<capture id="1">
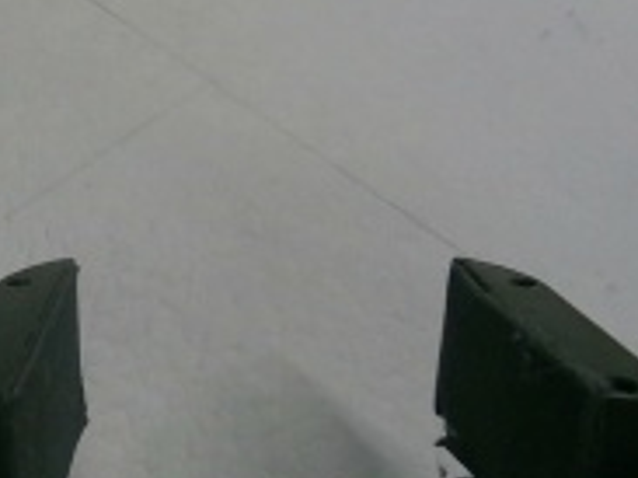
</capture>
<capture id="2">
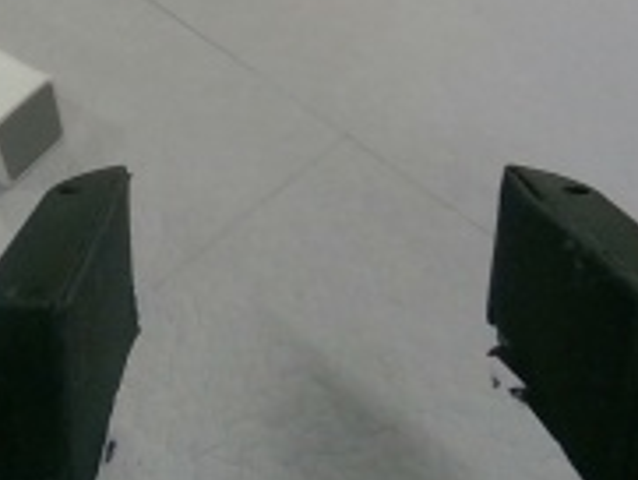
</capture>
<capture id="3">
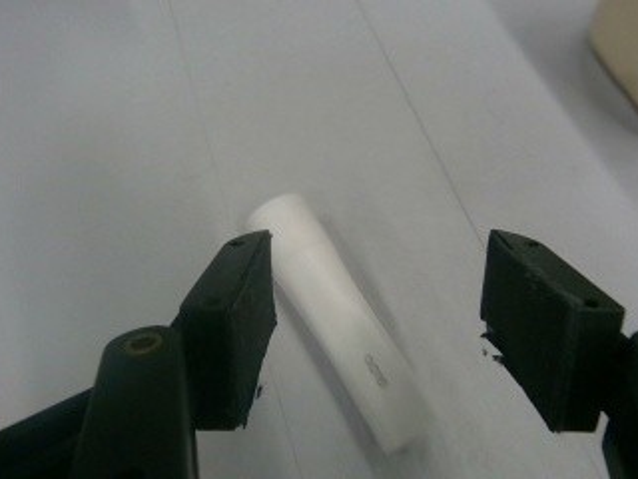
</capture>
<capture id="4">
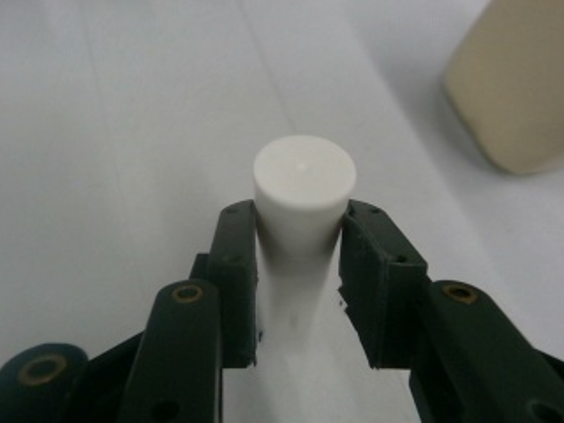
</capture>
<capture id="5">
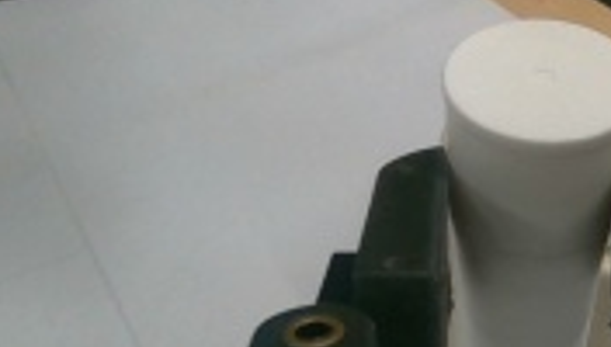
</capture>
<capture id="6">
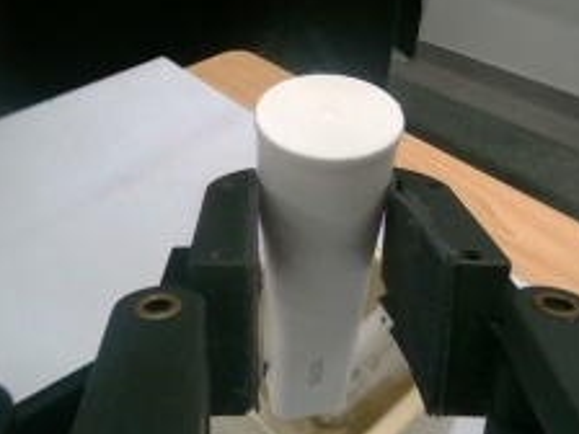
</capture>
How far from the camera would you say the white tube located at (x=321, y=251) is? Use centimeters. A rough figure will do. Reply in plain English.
10 centimetres from the camera.
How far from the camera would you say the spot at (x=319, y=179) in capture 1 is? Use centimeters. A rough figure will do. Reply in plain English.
Its depth is about 16 centimetres.
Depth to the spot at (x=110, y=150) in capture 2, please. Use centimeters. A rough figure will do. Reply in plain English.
Approximately 17 centimetres.
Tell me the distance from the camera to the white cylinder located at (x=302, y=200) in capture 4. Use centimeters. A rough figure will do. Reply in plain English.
Its depth is about 8 centimetres.
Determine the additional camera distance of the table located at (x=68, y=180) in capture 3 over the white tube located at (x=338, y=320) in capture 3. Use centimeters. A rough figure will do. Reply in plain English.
5 centimetres more distance.
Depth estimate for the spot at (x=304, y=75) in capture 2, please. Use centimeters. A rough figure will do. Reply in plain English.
Somewhere near 19 centimetres.
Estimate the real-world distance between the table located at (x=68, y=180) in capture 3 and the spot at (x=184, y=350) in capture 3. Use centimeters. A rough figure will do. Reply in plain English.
Roughly 14 centimetres.
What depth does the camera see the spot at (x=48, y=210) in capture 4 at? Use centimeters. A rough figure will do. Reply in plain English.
Depth: 16 centimetres.
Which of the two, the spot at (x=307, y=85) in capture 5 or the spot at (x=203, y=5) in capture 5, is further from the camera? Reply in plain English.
I think the spot at (x=203, y=5) in capture 5.
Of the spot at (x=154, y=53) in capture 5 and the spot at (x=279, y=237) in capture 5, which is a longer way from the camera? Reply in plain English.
The spot at (x=154, y=53) in capture 5 is farther.
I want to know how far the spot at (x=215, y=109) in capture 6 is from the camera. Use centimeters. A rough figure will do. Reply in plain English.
49 centimetres.
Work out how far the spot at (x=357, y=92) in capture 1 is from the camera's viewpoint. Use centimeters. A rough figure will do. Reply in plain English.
Depth: 18 centimetres.
